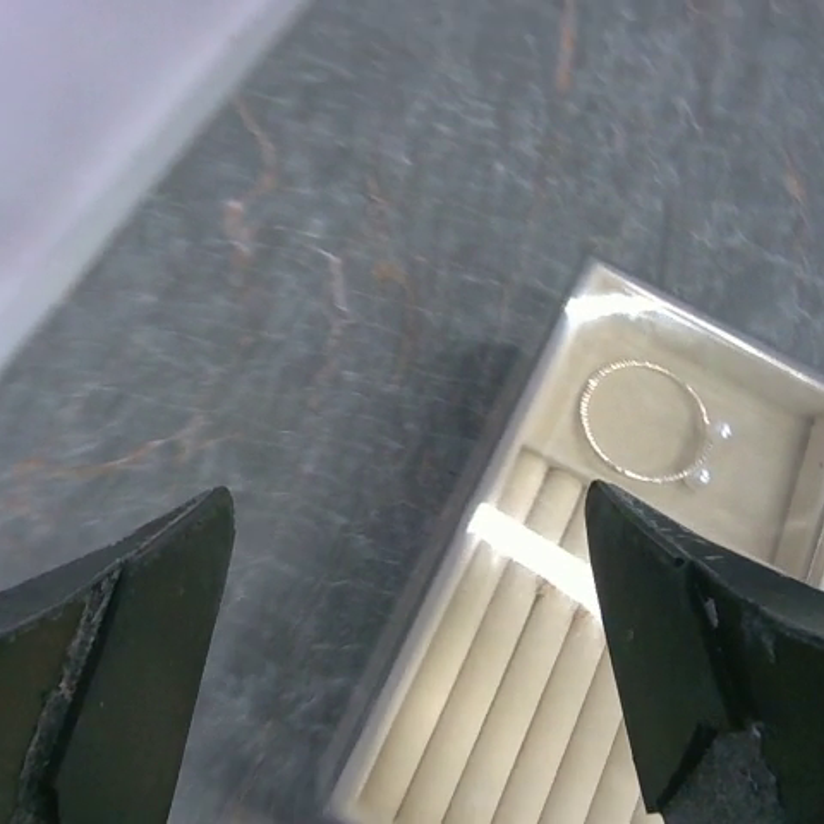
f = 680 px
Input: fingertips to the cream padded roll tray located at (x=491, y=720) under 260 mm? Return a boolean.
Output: true
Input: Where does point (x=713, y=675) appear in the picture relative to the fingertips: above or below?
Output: below
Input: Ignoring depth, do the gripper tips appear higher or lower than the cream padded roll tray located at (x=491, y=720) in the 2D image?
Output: higher
